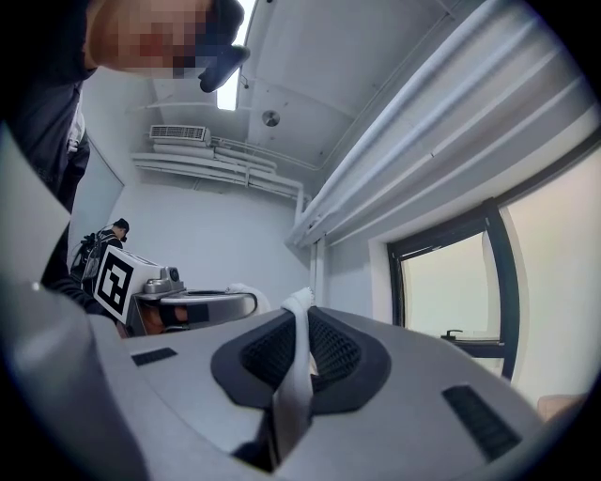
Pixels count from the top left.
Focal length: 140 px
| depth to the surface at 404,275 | 1.13 metres |
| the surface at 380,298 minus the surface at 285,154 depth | -1.03 metres |
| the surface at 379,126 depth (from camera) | 0.50 metres |
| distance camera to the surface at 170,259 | 1.48 metres |
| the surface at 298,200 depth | 1.83 metres |
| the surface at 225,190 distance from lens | 2.06 metres |
